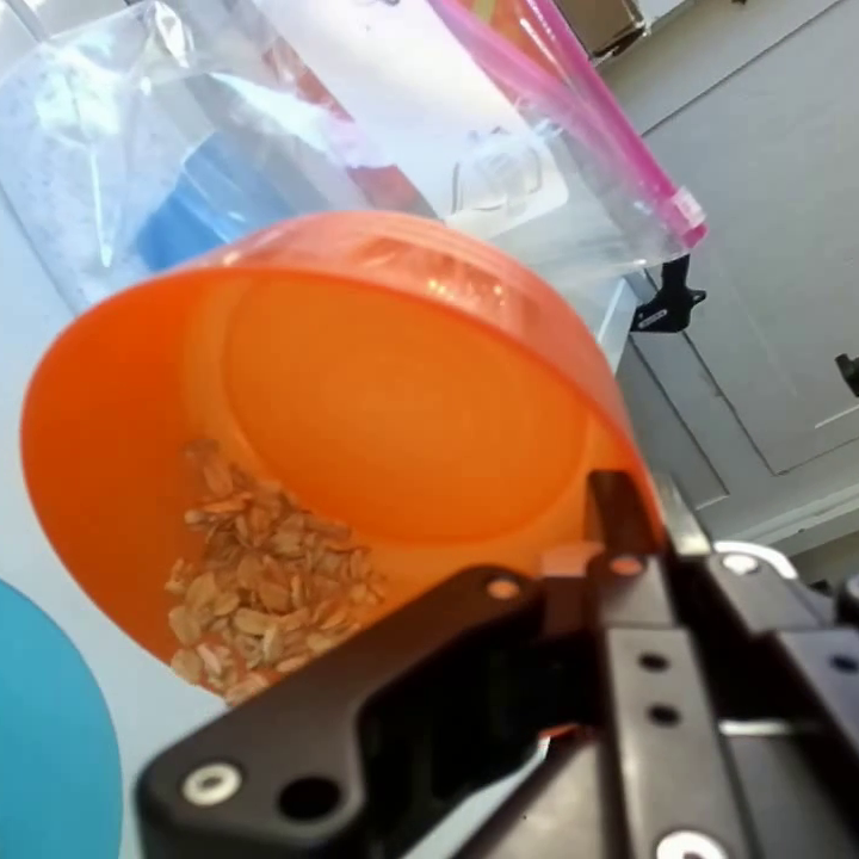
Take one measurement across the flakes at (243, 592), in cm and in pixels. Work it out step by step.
Actual span ≈ 4.6 cm
Edges: (187, 680), (299, 506)
Span in pixels = sqrt((299 - 187)^2 + (680 - 506)^2) = 207 px
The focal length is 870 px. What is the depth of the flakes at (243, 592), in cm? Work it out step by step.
Distance from the camera = focal length * actual span / span in pixels = 870 * 4.6 / 207 = 19.3 cm
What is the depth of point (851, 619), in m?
0.11
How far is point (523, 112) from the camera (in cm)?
31.7
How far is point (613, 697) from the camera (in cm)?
9.0
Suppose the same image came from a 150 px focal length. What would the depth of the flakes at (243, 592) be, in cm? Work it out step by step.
Distance from the camera = focal length * actual span / span in pixels = 150 * 4.6 / 207 = 3.3 cm
